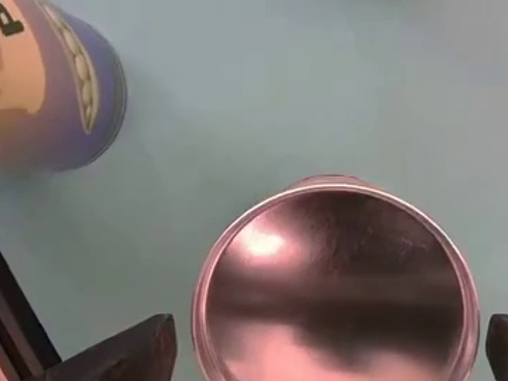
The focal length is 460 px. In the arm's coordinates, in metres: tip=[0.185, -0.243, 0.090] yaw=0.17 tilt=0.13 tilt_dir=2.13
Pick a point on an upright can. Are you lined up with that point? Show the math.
Upright can: at (329, 323)
Where the gripper would land: (333, 327)
Error right in the image ≈ -0.001 m
Error up in the image ≈ 0.000 m
Image right, in the arm's axes = (cos(yaw), sin(yaw)) = (cos(0.17), sin(0.17)) = (0.986, 0.169)
Image up, in the arm's axes = (-sin(yaw), cos(yaw)) = (-0.169, 0.986)
Move = error right × image right + error up × image up = -0.001 × (0.986, 0.169) + 0.000 × (-0.169, 0.986) = (-0.001, 0.000) m
New position = tip + move = (0.185, -0.243) + (-0.001, 0.000) = (0.184, -0.243) m
Distance to move = √((-0.001)² + 0.000²) = 0.001 m
Lined up (within 0.02 m)? 0.001 < 0.02, so yes
